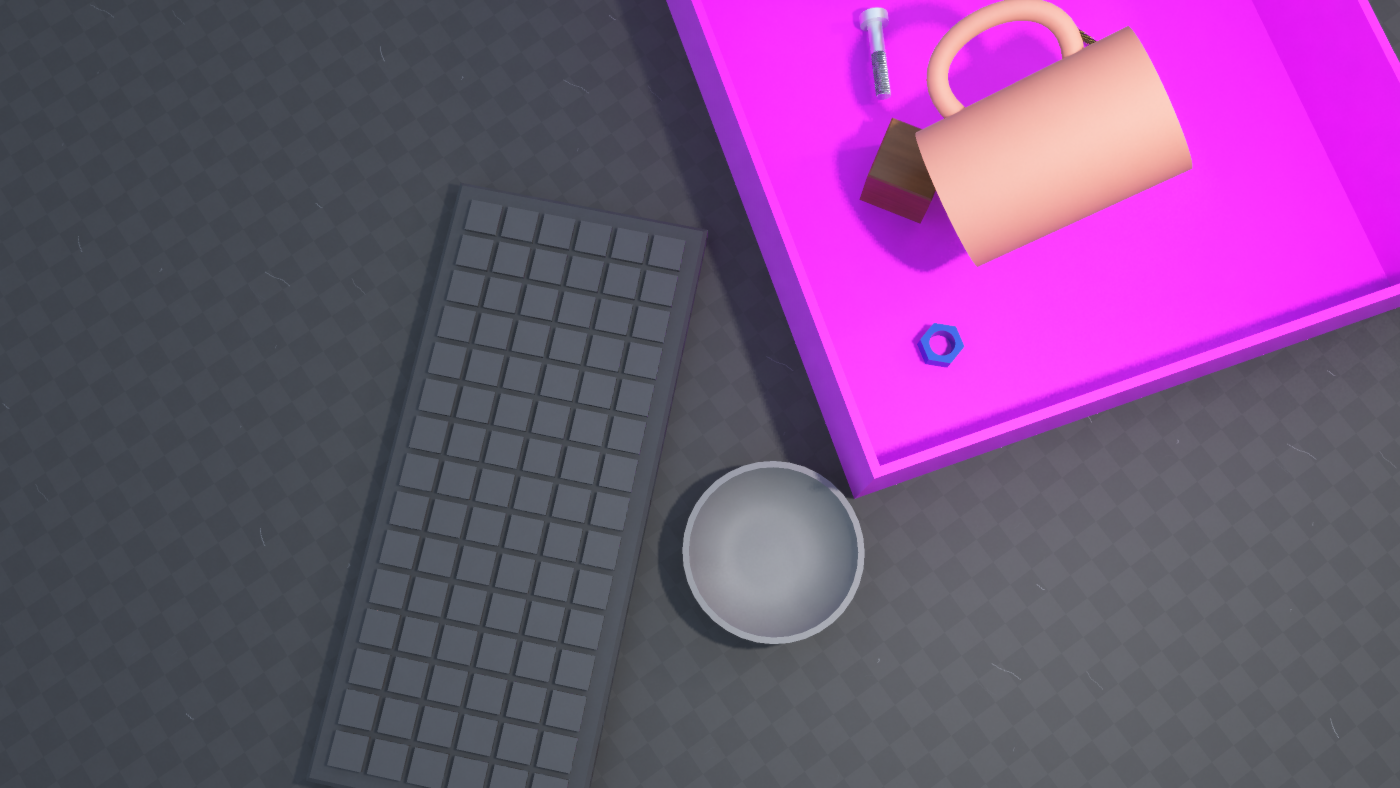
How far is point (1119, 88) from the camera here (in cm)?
50.4

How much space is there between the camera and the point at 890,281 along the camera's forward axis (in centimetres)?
61.6

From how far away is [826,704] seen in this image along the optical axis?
577 mm

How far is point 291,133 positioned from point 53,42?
143mm

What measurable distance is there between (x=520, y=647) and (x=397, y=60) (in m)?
0.319

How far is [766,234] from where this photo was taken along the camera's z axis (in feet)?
1.926

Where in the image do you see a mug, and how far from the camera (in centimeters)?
[1047, 134], 51.4 centimeters

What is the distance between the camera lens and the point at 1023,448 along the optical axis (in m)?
0.601

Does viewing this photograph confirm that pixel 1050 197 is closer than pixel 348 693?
Yes

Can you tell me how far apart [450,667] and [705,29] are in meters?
0.324

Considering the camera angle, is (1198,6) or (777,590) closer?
(777,590)

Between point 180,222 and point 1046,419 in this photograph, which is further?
point 180,222

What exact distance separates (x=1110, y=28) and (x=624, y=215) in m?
0.280

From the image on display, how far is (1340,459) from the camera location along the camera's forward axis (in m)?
0.598

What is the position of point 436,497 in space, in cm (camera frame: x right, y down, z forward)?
(-12.8, 5.0, 58.5)

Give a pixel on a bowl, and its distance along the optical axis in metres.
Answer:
(773, 552), 0.588 metres

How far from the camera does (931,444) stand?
59.9cm

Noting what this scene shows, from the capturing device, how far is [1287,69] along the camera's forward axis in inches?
25.05

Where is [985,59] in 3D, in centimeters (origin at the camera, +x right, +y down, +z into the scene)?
(15.2, -17.8, 64.1)
